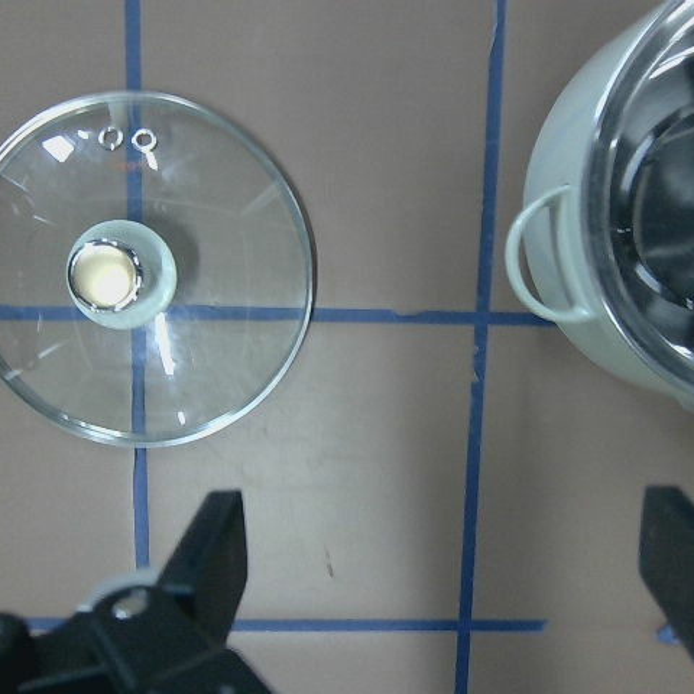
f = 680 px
Aim at the lid at (136, 259) image vertical direction: up
lateral correction for the lid at (136, 259): left
